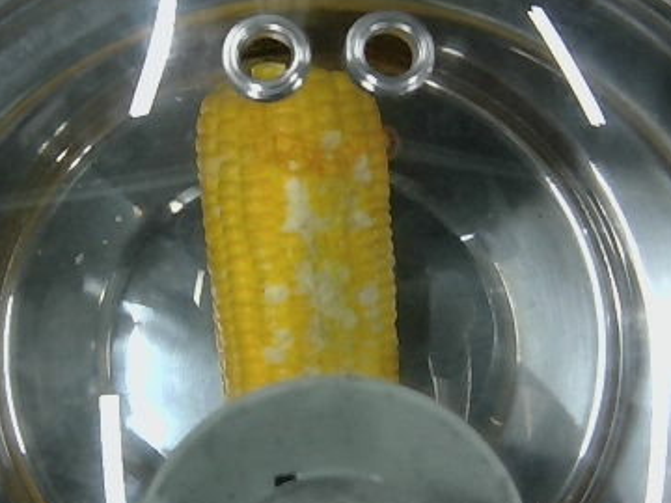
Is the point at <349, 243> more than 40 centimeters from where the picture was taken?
no
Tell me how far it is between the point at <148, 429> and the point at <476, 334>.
11.2 centimeters
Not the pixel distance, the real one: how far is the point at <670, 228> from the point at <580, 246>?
4.2 centimeters
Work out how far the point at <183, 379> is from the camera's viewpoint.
28.3 centimeters
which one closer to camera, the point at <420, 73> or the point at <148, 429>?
the point at <420, 73>
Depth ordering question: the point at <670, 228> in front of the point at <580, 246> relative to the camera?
yes
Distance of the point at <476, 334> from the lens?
28.5 centimeters
